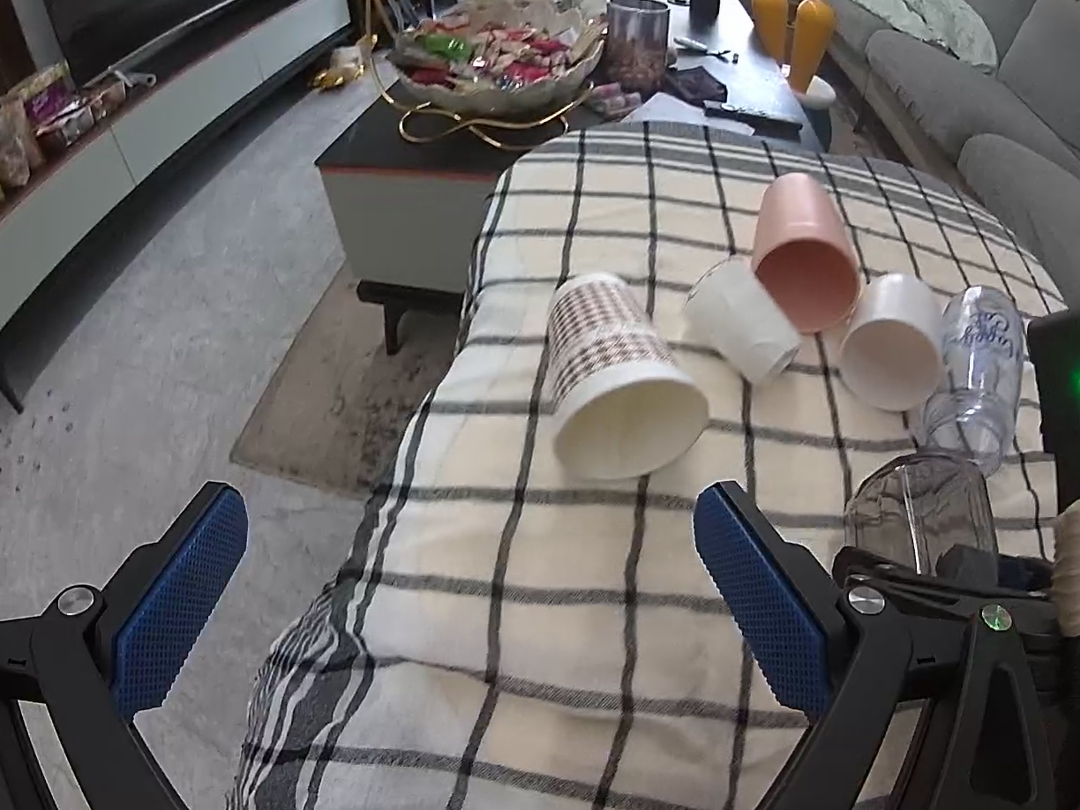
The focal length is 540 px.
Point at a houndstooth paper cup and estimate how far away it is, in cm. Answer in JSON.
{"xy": [631, 412], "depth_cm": 23.5}
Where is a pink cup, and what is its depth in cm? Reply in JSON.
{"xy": [802, 257], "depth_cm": 28.1}
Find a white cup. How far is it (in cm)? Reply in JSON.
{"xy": [890, 352], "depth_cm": 24.2}
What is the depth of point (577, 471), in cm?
25.5
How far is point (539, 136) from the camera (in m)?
0.639
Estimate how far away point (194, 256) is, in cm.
127.2
